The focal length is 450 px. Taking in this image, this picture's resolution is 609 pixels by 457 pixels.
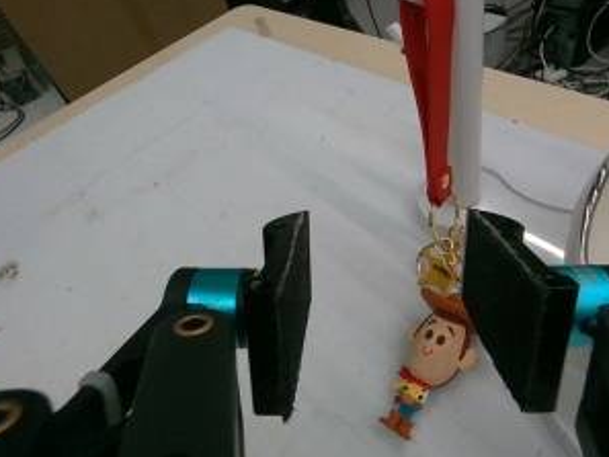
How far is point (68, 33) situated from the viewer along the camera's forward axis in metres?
1.602

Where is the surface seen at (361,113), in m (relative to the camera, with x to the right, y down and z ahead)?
(0.049, -0.096, 0.372)

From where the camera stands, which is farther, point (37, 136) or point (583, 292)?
point (37, 136)

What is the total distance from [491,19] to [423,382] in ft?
4.917

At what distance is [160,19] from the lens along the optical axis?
5.331ft

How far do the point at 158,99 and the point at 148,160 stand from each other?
4.14 inches

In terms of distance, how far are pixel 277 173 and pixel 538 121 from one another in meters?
0.205

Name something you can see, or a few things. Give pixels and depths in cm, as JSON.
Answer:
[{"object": "red strap", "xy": [431, 78], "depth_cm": 18.3}, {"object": "white post", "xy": [466, 91], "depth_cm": 20.6}]

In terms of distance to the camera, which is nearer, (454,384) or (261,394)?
(261,394)

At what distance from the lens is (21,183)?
437mm

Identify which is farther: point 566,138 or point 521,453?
point 566,138

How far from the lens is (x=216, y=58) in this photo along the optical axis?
51.3 cm

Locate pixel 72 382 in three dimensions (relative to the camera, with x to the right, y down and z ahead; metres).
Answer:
(-0.135, 0.090, 0.271)

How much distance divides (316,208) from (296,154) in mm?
65

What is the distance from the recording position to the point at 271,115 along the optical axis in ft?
1.325

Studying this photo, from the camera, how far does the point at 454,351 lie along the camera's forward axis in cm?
19.9

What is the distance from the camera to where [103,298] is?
31.0 centimetres

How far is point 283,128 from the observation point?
1.267 feet
